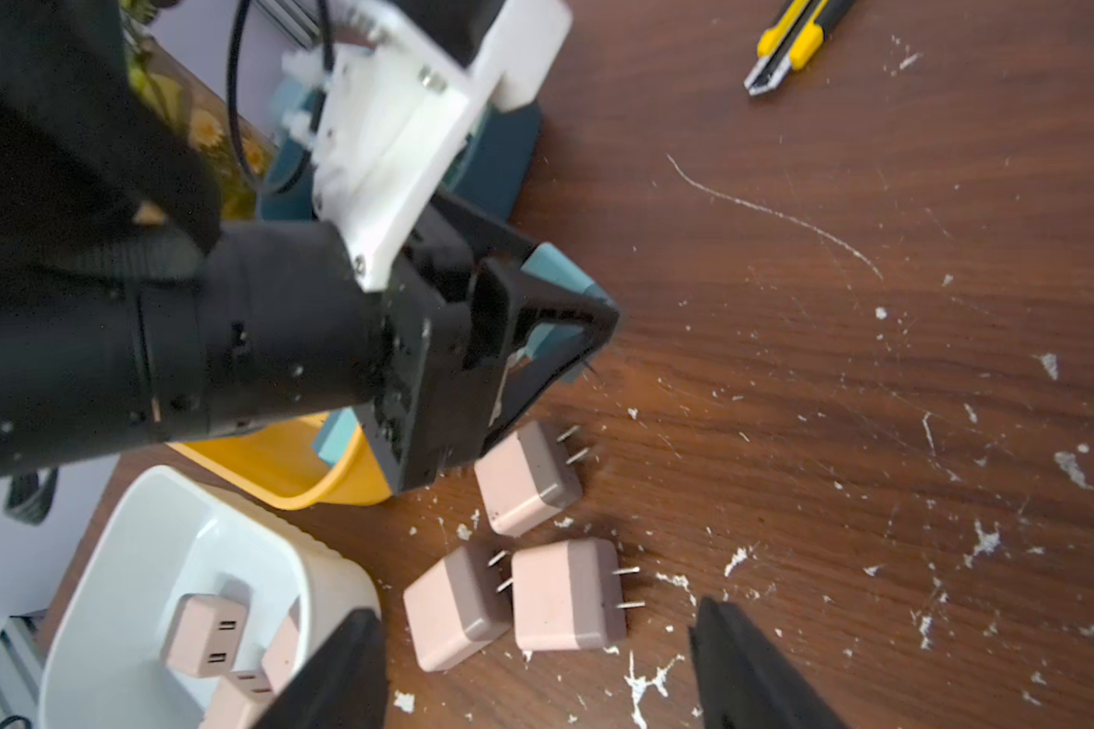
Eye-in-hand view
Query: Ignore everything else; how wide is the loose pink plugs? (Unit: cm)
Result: roughly 5.0 centimeters
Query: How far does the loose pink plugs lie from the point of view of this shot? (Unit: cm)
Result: It's 23.6 centimeters away.
